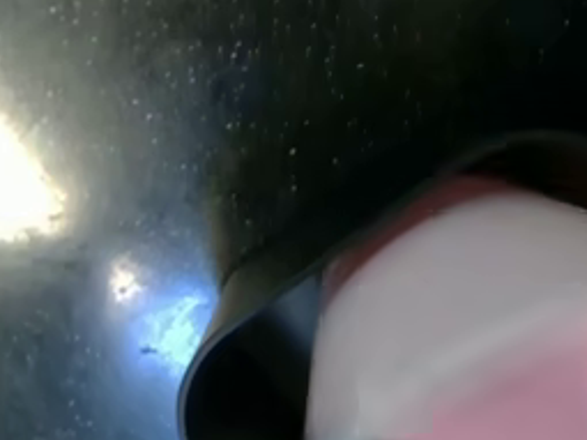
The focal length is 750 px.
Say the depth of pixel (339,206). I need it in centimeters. 15.3 centimeters
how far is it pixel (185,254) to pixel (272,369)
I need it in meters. 0.031 meters
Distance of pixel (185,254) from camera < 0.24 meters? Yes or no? yes
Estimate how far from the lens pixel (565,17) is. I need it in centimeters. 15.2 centimeters
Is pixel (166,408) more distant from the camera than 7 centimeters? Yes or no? yes
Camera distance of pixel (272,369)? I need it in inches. 6.4 inches
